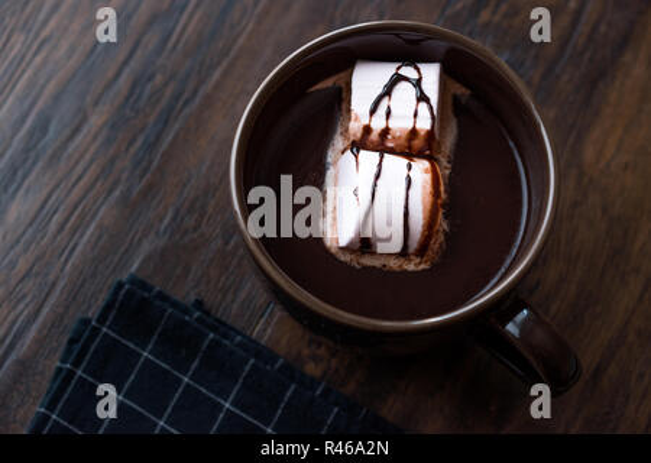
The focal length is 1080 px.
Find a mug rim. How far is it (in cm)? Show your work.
Position in the image: (340, 313)
Endpoints: (248, 104), (525, 269)
Apparent size = √((525 - 248)² + (269 - 104)²) = 322 px
True size ≈ 9.1 cm
Distance = focal length · true size / apparent size = 1080 · 9.1 / 322 = 30.5 cm
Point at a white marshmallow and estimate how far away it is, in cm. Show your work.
Position in the image: (384, 203)
Endpoints: (359, 248), (402, 156)
Apparent size = √((402 - 359)² + (248 - 156)²) = 102 px
True size ≈ 3.0 cm
Distance = focal length · true size / apparent size = 1080 · 3.0 / 102 = 31.8 cm
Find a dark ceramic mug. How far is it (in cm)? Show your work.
Position in the image: (537, 161)
Endpoints: (329, 34), (554, 392)
Apparent size = √((554 - 329)² + (392 - 34)²) = 423 px
True size ≈ 12.5 cm
Distance = focal length · true size / apparent size = 1080 · 12.5 / 423 = 31.9 cm
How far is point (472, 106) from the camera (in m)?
0.34
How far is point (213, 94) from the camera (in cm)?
38.3
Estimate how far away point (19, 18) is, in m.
0.39
